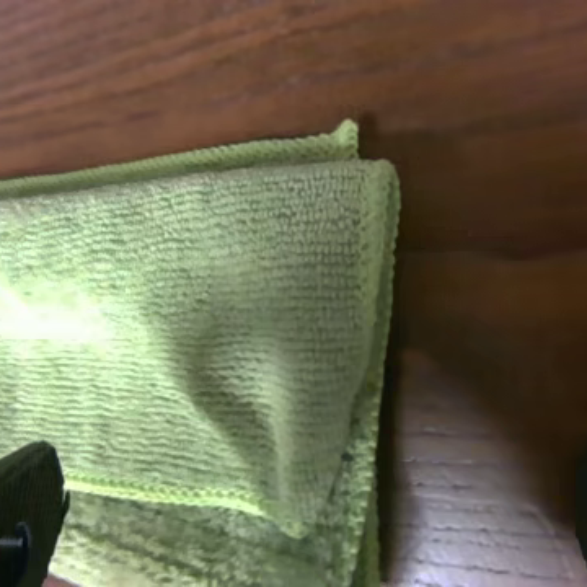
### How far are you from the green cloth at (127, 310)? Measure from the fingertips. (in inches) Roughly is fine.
2 in

